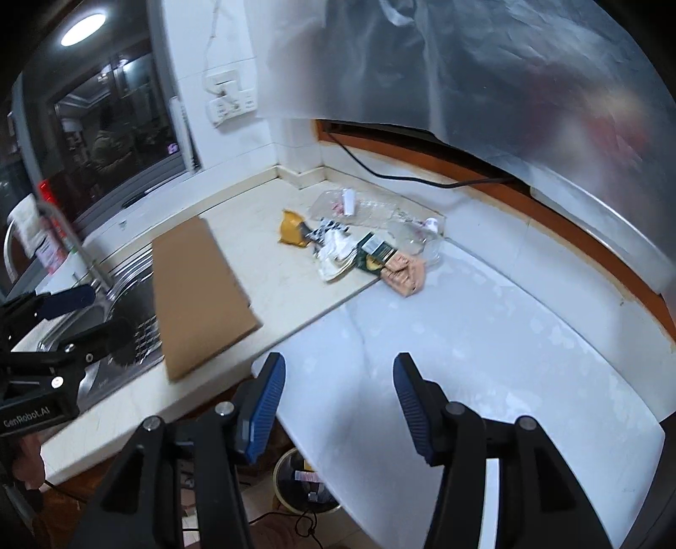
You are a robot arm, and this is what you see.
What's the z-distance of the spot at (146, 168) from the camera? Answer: 57.4 cm
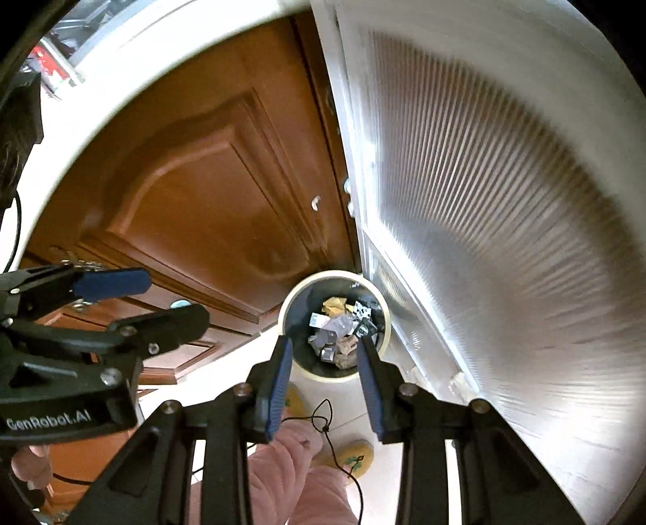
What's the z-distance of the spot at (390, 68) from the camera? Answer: 10.2 cm
